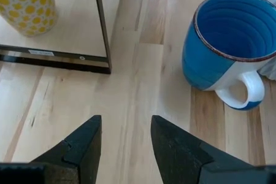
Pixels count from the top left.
Relative to my gripper, is the blue mug at column 235, row 37 on the left or the right?
Answer: Right
What's the approach distance from the fingertips to the blue mug at column 235, row 37, in inches?
Answer: Approx. 6.1 in
Give the vertical distance between the gripper's pointing direction and the blue mug at column 235, row 37 in the hand-mounted camera view. Give it in inches.
Answer: Up 1.3 in
